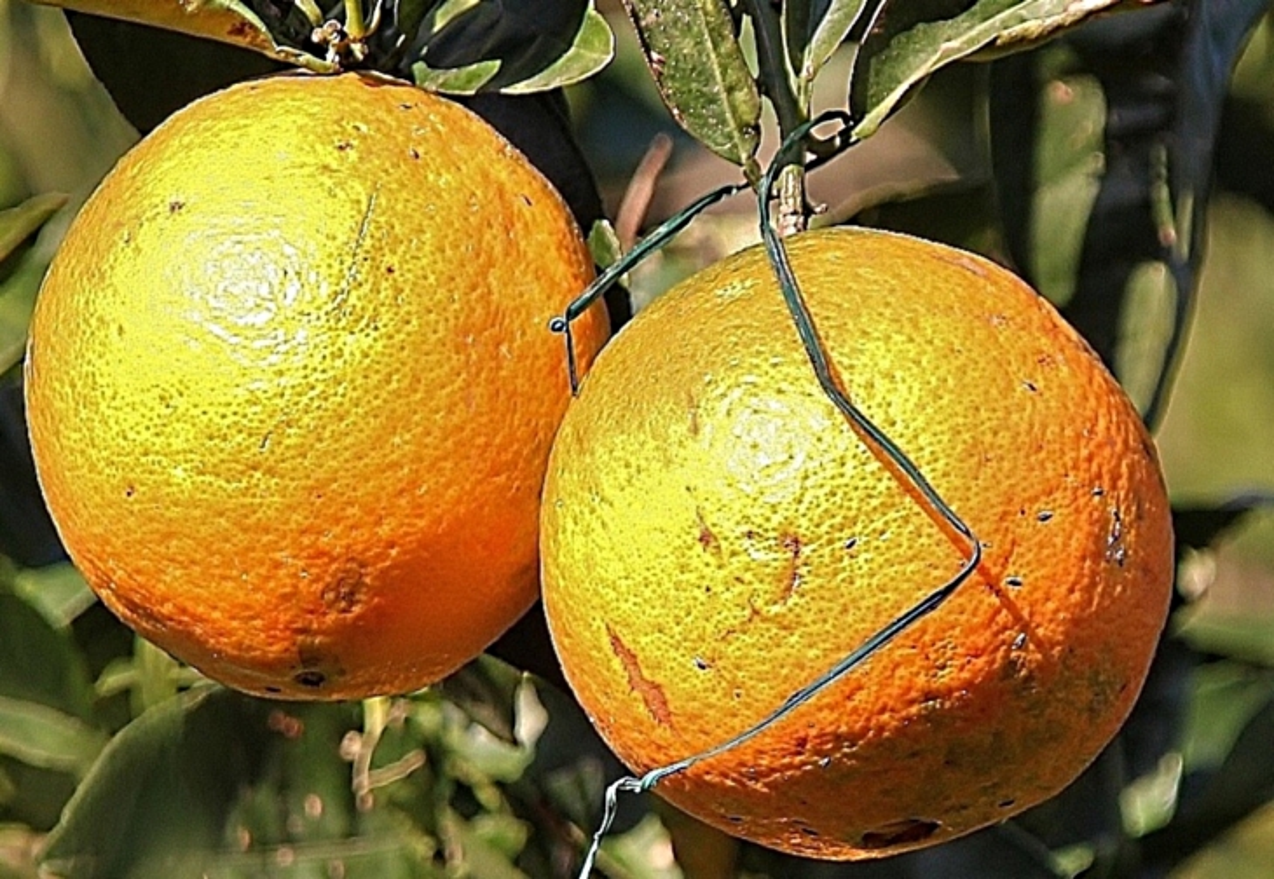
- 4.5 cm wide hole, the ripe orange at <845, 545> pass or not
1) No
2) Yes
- 1
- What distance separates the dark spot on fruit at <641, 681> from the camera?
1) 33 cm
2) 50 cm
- 1
